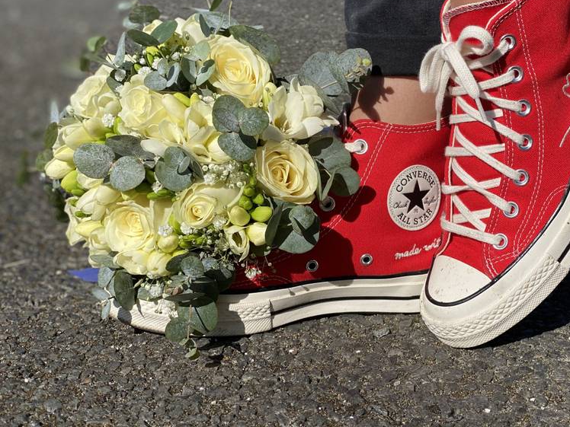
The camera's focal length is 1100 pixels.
(1) Find the distance between the red canvas upper seen at x=555, y=97 and the camera. Answer in inches. Roughly is fine. Write numbers in words.
Solution: Thirty-two inches
(2) From where this photo was taken, how far away is the red converse high-top sneaker seen at x=527, y=141 in inches? Roughly is fine. Write numbers in words.
Solution: Thirty-two inches
(3) Measure the straight-line distance from pixel x=486, y=205 to the red converse high-top sneaker seen at x=527, y=141. Answer in inches. Roughly is fine. Write numbers in words.
Solution: Two inches
(4) what depth is the white toe cap seen at x=453, y=280 at
Answer in inches. Roughly is fine. Write numbers in words.
Solution: Thirty-two inches
(5) Is pixel x=308, y=78 less than 20 inches out from the lens? Yes or no?
Solution: No
(6) how far away is the white toe cap seen at x=453, y=280 from pixel x=308, y=78
Answer in inches. Roughly is fine. Write numbers in words.
Solution: Seven inches
